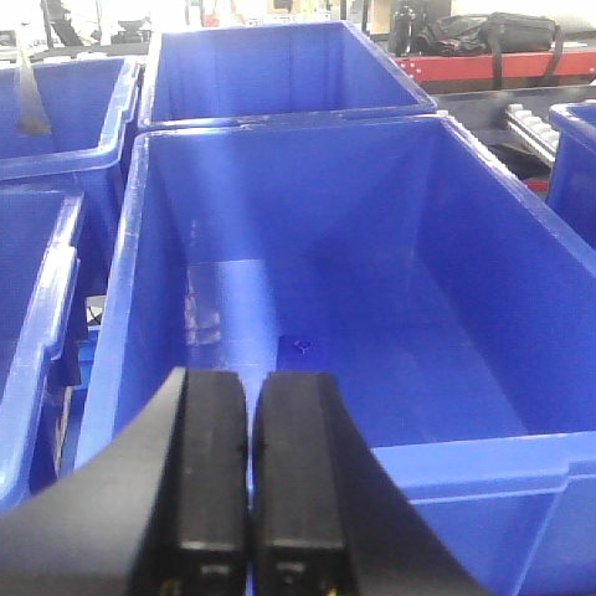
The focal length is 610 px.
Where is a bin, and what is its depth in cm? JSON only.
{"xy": [240, 75], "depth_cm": 110.9}
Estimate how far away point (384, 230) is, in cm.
75.0
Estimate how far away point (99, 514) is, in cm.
7.1
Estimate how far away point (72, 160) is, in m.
0.572
